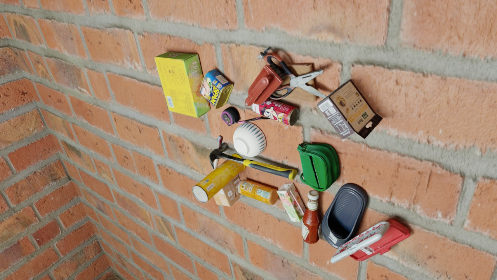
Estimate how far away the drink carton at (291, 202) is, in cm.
118.3
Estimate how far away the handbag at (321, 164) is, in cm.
103.4
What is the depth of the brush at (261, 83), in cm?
97.2
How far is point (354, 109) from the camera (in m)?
0.82
